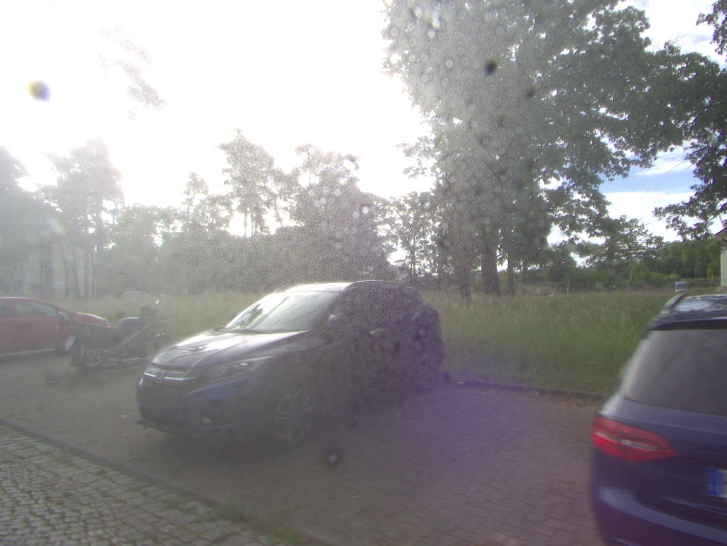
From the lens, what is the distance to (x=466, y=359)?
308 inches

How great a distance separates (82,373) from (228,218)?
7381 centimetres

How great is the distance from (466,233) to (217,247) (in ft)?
206

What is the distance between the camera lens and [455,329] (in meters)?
8.87

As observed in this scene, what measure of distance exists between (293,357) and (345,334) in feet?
2.90

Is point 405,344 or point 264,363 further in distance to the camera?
point 405,344

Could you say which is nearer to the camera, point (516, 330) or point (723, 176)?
point (516, 330)

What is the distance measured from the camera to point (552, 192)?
91.5 feet

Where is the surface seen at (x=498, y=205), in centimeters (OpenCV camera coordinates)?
(772, -372, 2722)

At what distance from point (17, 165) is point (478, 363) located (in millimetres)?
78010

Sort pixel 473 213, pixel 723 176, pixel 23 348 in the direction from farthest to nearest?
pixel 473 213 → pixel 723 176 → pixel 23 348

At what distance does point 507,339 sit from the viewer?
27.4 feet

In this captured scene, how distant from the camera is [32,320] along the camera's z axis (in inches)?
484

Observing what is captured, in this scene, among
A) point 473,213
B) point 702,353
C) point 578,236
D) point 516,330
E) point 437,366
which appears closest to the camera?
point 702,353

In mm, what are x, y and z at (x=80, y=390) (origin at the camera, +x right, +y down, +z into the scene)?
(-4529, 1826, 8159)

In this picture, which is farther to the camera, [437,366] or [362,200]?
[362,200]

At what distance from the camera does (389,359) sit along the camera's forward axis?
597 centimetres

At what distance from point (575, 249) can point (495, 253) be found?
559 centimetres

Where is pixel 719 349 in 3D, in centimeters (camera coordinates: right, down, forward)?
(195, 40, 249)

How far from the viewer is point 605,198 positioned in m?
25.4

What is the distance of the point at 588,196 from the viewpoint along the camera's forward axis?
25.9 metres

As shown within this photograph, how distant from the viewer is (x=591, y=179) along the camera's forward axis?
2566 cm

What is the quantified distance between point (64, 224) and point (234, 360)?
9080 cm
